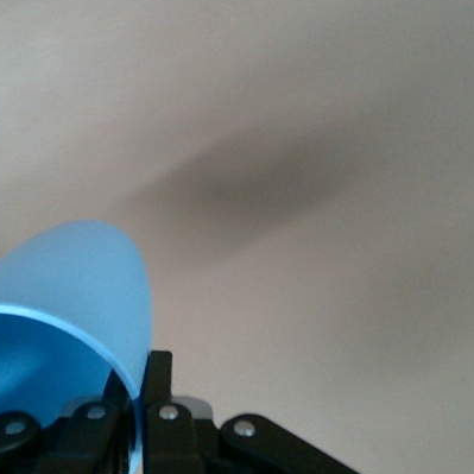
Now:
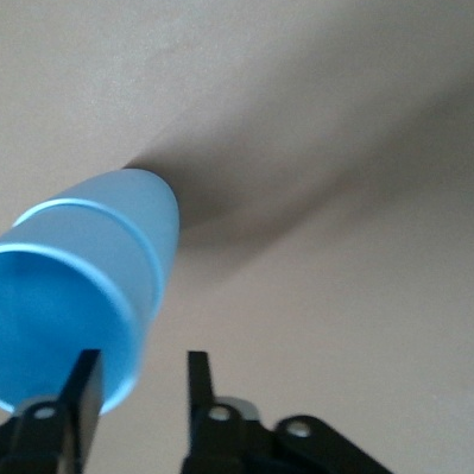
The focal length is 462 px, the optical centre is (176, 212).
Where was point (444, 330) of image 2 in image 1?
hidden
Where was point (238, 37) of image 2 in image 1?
out of view
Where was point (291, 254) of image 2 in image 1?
hidden
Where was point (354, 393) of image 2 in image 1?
hidden
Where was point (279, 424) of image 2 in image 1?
on the gripper
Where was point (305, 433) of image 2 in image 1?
on the gripper
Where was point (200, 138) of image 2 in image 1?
out of view
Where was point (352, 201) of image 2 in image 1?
hidden
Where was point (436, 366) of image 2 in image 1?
hidden
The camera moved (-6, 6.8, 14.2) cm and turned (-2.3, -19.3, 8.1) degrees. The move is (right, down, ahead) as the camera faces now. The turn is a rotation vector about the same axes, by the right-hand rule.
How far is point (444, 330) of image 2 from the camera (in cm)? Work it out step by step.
Same point in image 1: hidden, so can't triangulate
Depth ~ 29.6 cm
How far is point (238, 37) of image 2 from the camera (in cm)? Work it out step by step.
Same point in image 1: out of view, so can't triangulate
Depth ~ 26.4 cm
